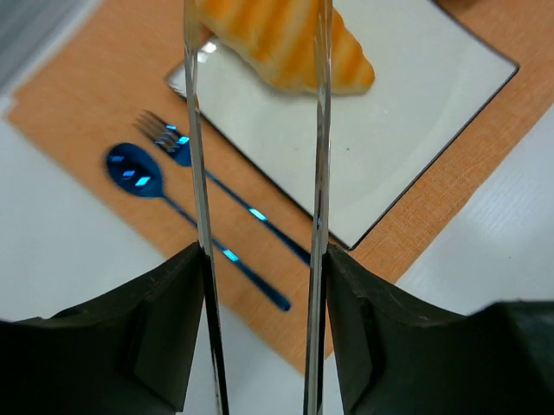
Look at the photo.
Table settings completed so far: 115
Query: what is distance of the spoon at (138, 169) to the camera
Result: 12.3 in
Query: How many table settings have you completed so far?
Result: 115 table settings
Query: For my depth test, please say which of pixel (136, 377) and pixel (415, 272) is the farther object.
Result: Pixel (415, 272)
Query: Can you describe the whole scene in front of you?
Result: A brown placemat lies on a pale table, holding a white plate with a golden, ridged pastry on it. A shiny blue fork and spoon lie next to the plate. The two fingers of your gripper reach into view from the bottom, partly in front of the pastry.
Query: From where this photo was taken, how far away is pixel (280, 37)?
Result: 10.4 in
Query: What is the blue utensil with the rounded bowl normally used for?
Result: Scooping or stirring food
Query: Work out how far pixel (280, 37) is from the spoon at (138, 169).
Result: 6.7 in
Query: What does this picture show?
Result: Your gripper is over a table where a bread-like pastry sits on a white plate, with a blue fork and spoon beside it on a brown mat.
